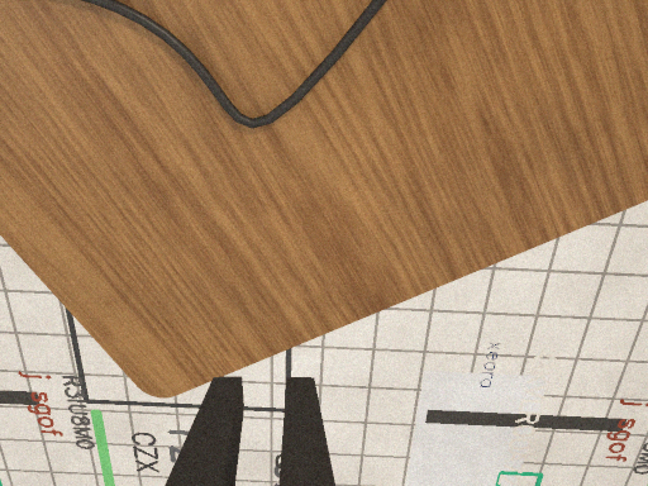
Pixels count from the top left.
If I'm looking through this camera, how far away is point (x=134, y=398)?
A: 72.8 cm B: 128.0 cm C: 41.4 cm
C: 41.4 cm

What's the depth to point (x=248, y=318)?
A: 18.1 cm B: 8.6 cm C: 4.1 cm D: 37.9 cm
D: 37.9 cm

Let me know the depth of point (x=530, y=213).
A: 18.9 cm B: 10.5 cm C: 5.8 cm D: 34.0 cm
D: 34.0 cm

